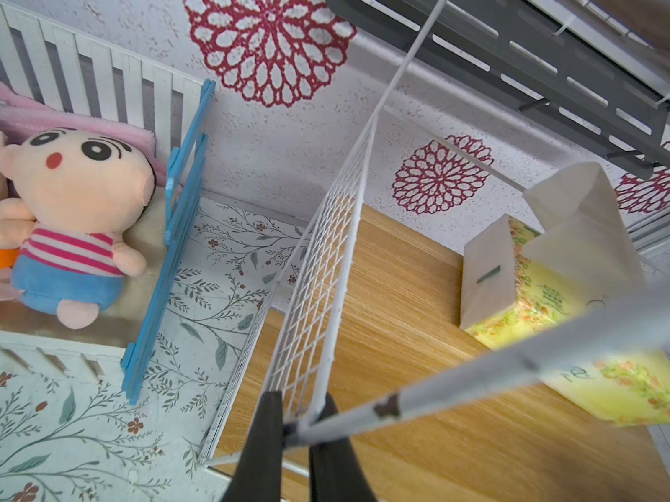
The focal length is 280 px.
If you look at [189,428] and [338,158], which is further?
[338,158]

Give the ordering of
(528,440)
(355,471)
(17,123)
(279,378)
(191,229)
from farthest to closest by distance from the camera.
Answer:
(191,229)
(17,123)
(528,440)
(279,378)
(355,471)

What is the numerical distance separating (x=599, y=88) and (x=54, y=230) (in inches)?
22.32

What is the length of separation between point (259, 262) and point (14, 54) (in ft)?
1.18

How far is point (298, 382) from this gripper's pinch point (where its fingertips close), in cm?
0.8

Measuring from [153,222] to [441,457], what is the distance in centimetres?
32.8

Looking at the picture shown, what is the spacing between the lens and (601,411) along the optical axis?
0.21m

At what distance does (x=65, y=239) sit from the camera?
8.79 inches

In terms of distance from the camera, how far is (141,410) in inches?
11.49

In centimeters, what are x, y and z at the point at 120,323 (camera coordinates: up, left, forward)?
(-7.3, 23.2, 27.9)

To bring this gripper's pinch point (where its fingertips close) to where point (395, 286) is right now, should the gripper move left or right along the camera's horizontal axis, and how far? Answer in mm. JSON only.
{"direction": "right", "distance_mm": 51}

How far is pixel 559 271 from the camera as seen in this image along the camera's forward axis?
0.670 ft

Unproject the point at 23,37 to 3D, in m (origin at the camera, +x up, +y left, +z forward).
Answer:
(0.203, 0.315, 0.247)

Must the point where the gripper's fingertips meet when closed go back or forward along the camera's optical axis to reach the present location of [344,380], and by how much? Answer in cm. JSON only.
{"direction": "forward", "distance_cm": 5.8}

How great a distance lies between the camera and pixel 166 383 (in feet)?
1.03

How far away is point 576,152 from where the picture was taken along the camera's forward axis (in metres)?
0.51

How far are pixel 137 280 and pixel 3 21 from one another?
0.872ft

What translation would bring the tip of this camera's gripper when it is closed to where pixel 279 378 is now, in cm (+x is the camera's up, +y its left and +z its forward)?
(-0.1, 1.3, 2.3)

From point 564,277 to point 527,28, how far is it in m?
0.26

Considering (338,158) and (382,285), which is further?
(338,158)

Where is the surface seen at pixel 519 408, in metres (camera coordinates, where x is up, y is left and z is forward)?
(-0.092, -0.114, 0.191)

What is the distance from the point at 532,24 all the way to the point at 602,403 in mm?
335

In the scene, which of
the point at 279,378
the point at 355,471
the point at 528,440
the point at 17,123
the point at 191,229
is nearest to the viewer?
the point at 355,471

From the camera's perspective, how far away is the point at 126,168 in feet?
0.80

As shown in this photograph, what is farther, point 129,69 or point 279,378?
point 129,69

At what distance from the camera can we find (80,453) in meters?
0.25

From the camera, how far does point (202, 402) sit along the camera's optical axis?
32.3 cm
